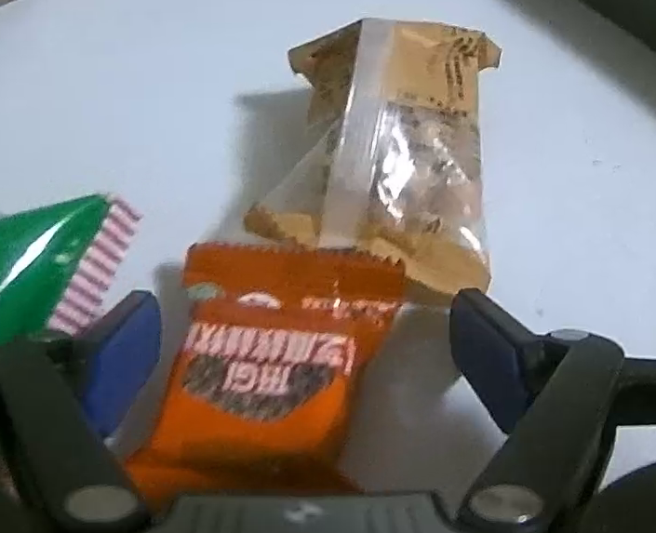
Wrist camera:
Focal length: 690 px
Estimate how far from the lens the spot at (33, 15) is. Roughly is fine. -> 0.28 meters.
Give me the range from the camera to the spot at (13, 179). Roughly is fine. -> 0.22 meters.
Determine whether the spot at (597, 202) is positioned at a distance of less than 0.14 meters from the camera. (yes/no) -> No.
